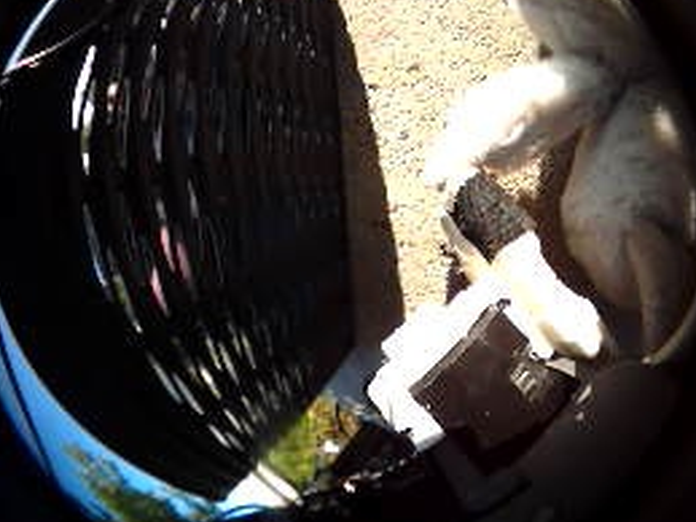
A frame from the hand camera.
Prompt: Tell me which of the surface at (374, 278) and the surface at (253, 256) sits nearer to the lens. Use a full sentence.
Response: Comparing how far the surface at (374, 278) and the surface at (253, 256) are from the camera, the nearer is the surface at (253, 256).

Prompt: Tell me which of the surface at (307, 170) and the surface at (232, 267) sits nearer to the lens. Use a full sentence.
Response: Comparing how far the surface at (307, 170) and the surface at (232, 267) are from the camera, the nearer is the surface at (232, 267).

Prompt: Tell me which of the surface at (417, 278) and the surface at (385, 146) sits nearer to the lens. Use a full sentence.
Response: Comparing how far the surface at (417, 278) and the surface at (385, 146) are from the camera, the nearer is the surface at (385, 146).

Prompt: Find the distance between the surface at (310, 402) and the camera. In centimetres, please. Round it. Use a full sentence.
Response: The surface at (310, 402) is at a depth of 12 centimeters.

